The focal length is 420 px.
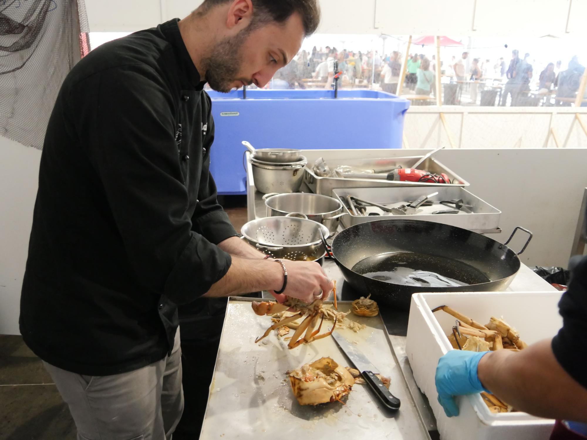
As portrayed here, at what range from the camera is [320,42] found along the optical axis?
6289mm

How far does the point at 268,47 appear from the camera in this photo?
3.99ft

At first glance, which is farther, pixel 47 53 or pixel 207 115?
pixel 47 53

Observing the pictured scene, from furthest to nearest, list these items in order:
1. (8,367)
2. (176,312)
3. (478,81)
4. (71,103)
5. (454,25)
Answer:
(478,81) > (454,25) > (8,367) > (176,312) > (71,103)

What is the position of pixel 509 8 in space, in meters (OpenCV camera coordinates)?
(3.01, -2.95, 5.79)

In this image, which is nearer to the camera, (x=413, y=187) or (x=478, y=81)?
(x=413, y=187)

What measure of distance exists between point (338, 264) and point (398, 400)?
0.53 metres

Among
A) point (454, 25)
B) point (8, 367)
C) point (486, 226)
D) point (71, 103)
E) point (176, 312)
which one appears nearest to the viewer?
point (71, 103)

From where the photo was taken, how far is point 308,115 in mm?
5133

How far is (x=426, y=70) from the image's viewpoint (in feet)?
22.9

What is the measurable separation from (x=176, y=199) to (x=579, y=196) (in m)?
3.59

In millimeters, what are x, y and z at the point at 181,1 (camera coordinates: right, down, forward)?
(-1399, -2723, 5176)

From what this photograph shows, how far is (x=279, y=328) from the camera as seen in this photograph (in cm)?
139

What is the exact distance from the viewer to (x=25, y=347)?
3.28 m

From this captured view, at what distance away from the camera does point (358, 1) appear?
5438mm

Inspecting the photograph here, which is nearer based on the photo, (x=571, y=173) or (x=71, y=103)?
(x=71, y=103)

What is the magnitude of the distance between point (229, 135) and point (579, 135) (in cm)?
628

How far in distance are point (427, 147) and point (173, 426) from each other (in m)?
6.36

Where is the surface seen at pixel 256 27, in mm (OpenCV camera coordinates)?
(-103, -539, 1161)

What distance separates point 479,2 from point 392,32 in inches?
49.7

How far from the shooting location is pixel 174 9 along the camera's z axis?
17.1ft

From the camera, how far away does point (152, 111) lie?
3.24 ft

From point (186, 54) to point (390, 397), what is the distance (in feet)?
3.57
